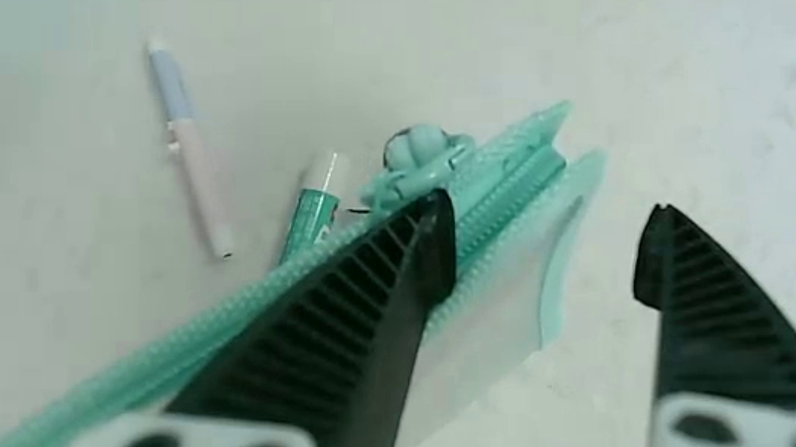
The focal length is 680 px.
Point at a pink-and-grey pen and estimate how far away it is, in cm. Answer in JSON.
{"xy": [193, 144], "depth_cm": 29.7}
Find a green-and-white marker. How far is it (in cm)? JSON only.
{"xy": [308, 223], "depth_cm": 27.7}
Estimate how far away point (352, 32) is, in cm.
30.5
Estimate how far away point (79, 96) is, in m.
0.306
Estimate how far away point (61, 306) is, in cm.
28.6
